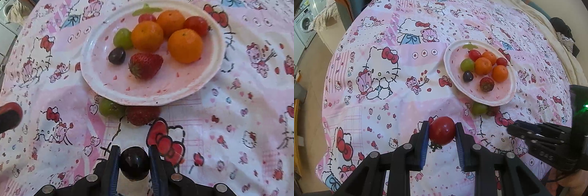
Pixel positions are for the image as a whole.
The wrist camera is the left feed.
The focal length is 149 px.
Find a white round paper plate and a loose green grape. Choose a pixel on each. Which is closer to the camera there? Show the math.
White round paper plate: pixel (191, 92), depth ~ 13.6 cm
Loose green grape: pixel (109, 107), depth ~ 16.2 cm
Depths: 13.6 < 16.2
Closer: white round paper plate
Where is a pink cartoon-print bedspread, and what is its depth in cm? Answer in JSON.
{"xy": [249, 101], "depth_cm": 12.5}
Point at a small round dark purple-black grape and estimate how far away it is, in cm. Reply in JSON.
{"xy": [134, 166], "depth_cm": 10.1}
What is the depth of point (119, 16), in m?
0.219
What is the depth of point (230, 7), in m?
0.163
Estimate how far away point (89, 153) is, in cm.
17.4
